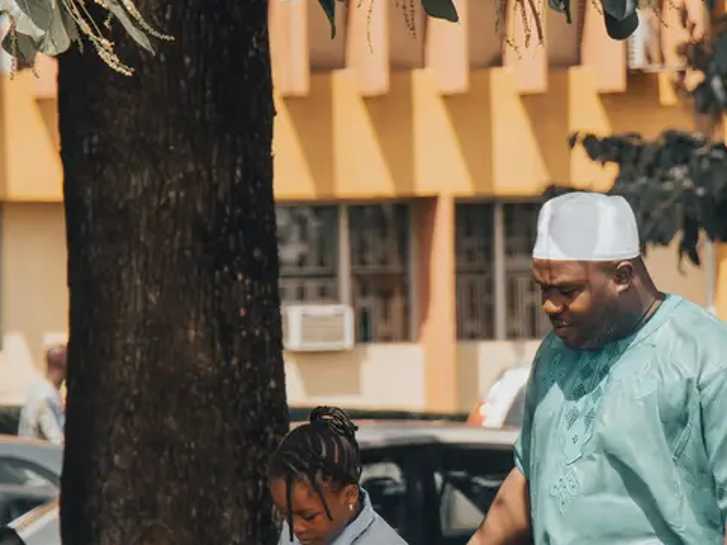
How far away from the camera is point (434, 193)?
49.7m

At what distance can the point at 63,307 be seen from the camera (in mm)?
50072

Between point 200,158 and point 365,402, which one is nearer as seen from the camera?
point 200,158

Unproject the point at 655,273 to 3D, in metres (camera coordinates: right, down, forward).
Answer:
(3.39, 0.01, 47.83)

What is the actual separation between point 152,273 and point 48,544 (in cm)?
568

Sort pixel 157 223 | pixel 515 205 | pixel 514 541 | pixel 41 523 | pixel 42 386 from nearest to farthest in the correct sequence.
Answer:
pixel 514 541 → pixel 157 223 → pixel 41 523 → pixel 42 386 → pixel 515 205

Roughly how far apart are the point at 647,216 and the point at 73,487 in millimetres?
19223

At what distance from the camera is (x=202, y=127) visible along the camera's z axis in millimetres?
11731

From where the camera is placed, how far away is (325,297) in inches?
2004

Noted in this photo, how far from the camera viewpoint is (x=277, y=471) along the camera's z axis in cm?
944

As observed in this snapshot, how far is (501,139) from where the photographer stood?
162ft

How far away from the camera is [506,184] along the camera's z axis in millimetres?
49469

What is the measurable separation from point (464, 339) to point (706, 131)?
14070mm

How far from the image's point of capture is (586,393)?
818 cm

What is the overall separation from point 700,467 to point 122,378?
12.8 feet

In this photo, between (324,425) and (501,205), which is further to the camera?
(501,205)

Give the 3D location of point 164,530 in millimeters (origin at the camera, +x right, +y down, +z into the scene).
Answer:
(-562, 730, 11668)

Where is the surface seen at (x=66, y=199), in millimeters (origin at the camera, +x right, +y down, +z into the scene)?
(-854, -210, 11895)

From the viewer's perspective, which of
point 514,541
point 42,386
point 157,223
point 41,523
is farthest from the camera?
point 42,386

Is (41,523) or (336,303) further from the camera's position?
(336,303)

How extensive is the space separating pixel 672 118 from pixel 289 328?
527cm

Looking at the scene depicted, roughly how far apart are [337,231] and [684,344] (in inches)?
1676

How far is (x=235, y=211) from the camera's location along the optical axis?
11814mm
